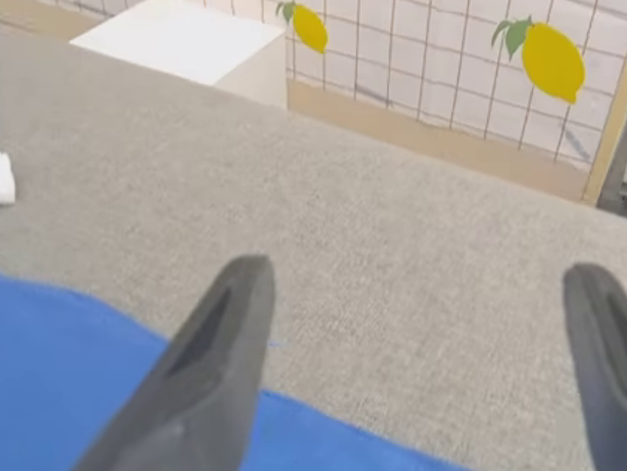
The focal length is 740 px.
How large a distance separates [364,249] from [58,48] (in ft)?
0.988

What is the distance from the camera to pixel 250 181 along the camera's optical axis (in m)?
0.421

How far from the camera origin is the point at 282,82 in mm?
1092

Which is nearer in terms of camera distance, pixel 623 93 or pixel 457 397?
pixel 457 397

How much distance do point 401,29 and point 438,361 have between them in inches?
27.89

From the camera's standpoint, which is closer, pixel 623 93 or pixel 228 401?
pixel 228 401

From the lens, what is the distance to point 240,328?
0.314ft

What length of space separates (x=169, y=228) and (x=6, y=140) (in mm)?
129

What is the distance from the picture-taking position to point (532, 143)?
946 millimetres

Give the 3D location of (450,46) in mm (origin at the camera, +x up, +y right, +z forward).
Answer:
(241, 177, 927)

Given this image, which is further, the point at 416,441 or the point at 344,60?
the point at 344,60

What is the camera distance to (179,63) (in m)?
0.961

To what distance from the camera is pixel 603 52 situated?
82.6 cm

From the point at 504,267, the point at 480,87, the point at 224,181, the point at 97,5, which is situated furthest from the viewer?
the point at 97,5

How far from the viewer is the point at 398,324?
336 millimetres

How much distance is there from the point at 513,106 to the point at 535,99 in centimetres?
3.3

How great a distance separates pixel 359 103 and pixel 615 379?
0.995m

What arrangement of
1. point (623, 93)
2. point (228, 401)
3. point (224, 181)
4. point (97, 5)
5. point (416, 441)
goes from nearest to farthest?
point (228, 401) → point (416, 441) → point (224, 181) → point (623, 93) → point (97, 5)

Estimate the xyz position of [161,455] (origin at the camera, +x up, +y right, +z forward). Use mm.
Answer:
(-23, -15, 79)

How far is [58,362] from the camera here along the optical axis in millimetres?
316

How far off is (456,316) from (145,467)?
10.87 inches

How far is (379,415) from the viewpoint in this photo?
0.299 meters

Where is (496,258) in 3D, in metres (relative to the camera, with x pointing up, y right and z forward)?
(-0.012, 0.096, 0.375)
